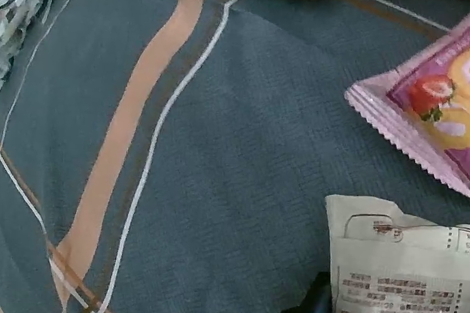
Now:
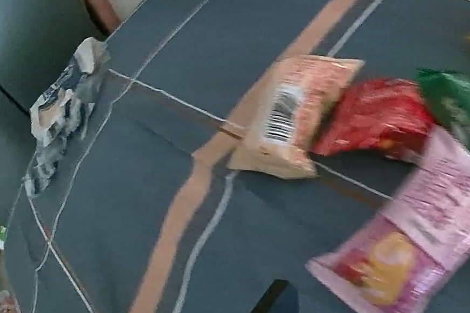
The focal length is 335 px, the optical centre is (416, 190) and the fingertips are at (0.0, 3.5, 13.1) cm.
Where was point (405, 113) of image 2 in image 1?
out of view
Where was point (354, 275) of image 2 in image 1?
[424, 101]
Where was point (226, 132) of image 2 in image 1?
out of view
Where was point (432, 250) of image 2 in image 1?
out of view
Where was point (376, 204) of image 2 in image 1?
[433, 32]
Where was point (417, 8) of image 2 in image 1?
out of view
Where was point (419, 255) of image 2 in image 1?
out of view
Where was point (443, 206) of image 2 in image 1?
out of view
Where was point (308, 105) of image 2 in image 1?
out of view
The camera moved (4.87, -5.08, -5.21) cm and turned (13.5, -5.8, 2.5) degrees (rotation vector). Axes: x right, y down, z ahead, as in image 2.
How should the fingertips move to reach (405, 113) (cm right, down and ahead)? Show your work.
Match in image 1: out of view, so can't triangulate
Depth: about 21.1 cm
Right of the camera: about -0.7 cm
Down from the camera: about -5.0 cm
From the fingertips = (right, down, depth) - fingertips = (-0.7, -5.0, 21.1) - (0.0, 3.5, 13.1) = (-0.7, -8.5, 8.0) cm
Between the fingers? no
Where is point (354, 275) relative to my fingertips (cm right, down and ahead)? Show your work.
Match in image 1: (424, 101)
Lens distortion: small
Corrected for the turn = (424, 101) rotated by (-13.5, 5.8, -2.5) degrees = (455, 181)
Shift in x = 455 - 354 = 101 px
Pixels from centre = 455 - 416 = 39 px
Depth = (focal length * move right - pixels from centre * move ahead) / shift = (335 * 4.87 - 39 * (-5.21)) / 101 = (1631.45 - (-203.19)) / 101 = 1834.64 / 101 = 18.2 cm
Right of the camera = (x - centre x) * depth / focal length = (354 - 416) * 18.2 / 335 = -3.4 cm
Down from the camera = (y - centre y) * depth / focal length = (275 - 190) * 18.2 / 335 = 4.6 cm
From the fingertips = (right, down, depth) - fingertips = (-3.4, 4.6, 18.2) - (0.0, 3.5, 13.1) = (-3.4, 1.1, 5.1) cm
Between the fingers? no
